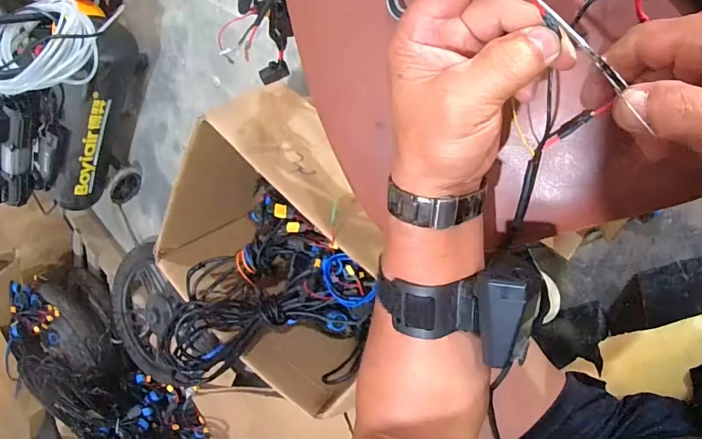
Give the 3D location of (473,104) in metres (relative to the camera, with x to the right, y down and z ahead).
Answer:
(0.056, -0.054, 0.208)

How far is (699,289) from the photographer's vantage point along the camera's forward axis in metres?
0.554

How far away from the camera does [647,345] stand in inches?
18.86

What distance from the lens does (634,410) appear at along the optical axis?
417 millimetres

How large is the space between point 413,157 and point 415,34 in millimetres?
62

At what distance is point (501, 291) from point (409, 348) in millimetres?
78

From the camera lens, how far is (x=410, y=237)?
0.881 ft

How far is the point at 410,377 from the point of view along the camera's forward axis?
30.6cm

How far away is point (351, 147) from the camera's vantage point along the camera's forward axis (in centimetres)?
35.7

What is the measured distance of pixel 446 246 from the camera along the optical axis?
270 millimetres

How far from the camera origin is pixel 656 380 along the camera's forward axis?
44.7cm

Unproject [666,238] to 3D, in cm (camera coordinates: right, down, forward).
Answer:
(51.6, 4.5, 65.4)

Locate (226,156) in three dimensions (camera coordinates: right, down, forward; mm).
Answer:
(-227, -104, 816)

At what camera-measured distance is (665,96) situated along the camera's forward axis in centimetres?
15.3
